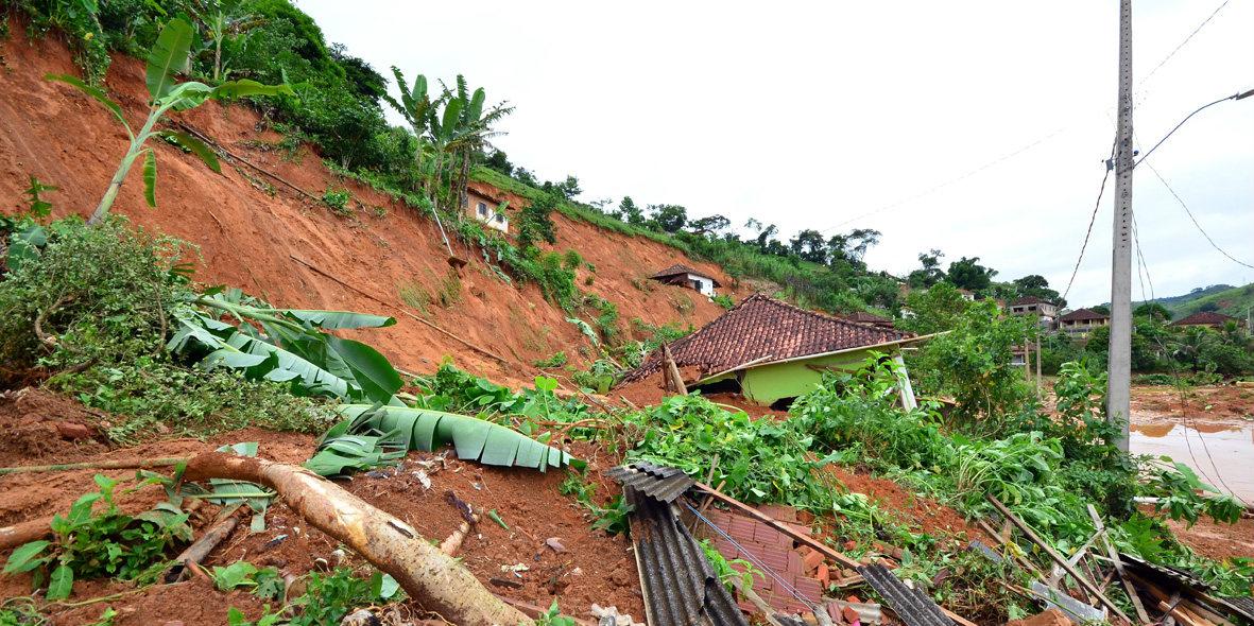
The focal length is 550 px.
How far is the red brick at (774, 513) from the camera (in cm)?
451.2
